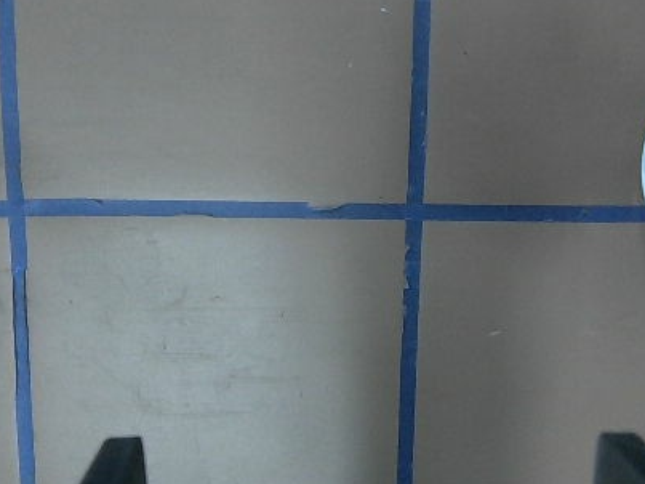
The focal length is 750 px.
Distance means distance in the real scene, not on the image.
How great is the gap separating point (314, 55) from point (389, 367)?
0.191 meters

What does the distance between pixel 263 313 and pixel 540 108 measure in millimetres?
203

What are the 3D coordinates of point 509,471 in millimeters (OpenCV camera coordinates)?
(117, 144, 465)

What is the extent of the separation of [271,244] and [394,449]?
0.490 ft

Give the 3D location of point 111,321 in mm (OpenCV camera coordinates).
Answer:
(-129, 49, 455)

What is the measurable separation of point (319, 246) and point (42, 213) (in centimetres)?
16.7

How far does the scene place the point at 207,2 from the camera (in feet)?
1.421

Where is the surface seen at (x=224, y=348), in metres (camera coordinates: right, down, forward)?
(-0.060, 0.065, 0.457)

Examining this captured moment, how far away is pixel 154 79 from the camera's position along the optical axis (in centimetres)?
43.8

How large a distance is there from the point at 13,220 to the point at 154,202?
0.282ft

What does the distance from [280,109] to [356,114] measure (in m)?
0.044

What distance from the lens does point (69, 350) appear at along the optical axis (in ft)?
1.502

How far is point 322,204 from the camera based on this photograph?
1.464 ft

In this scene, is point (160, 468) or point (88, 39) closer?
point (88, 39)

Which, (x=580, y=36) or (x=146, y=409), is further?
(x=146, y=409)

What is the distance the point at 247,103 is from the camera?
44.0cm

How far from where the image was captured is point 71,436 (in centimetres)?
46.4

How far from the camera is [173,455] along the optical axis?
465 millimetres

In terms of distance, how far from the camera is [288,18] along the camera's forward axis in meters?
0.434

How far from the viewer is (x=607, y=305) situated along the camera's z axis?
1.483ft
